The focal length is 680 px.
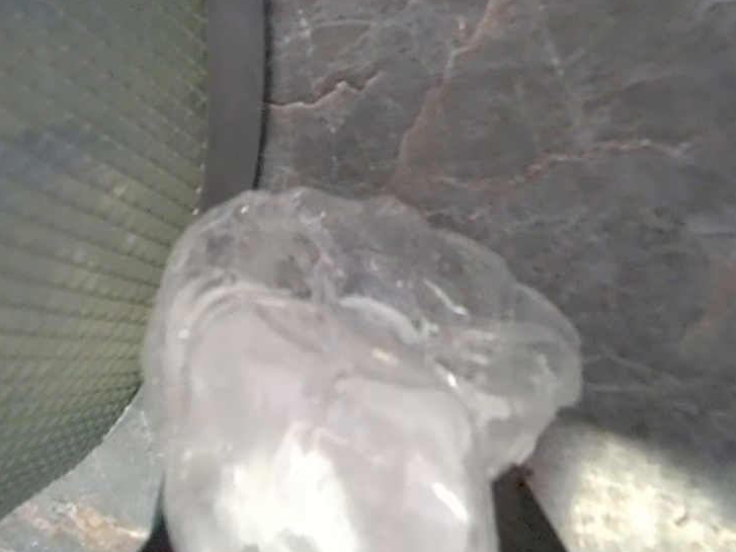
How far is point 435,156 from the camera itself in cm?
11.1

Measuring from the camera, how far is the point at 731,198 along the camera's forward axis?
9.4cm

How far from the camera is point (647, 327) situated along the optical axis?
10.5 cm

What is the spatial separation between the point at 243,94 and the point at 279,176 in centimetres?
1.8

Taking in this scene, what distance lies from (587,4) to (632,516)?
0.07 meters

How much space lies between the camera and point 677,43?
0.09 m

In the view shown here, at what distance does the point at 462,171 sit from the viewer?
110 mm

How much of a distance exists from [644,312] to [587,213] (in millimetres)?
16

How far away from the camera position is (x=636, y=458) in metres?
0.11

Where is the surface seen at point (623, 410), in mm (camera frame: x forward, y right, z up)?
(111, 39, -18)

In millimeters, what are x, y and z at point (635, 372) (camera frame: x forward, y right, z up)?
(108, 40, -12)

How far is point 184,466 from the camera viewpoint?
0.239ft

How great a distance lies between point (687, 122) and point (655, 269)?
2.1 centimetres

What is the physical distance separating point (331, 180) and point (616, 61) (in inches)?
2.02

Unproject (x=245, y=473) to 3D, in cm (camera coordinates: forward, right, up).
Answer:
(7.0, -1.2, -1.7)

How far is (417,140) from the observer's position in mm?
111

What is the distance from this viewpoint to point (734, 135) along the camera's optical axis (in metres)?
0.09
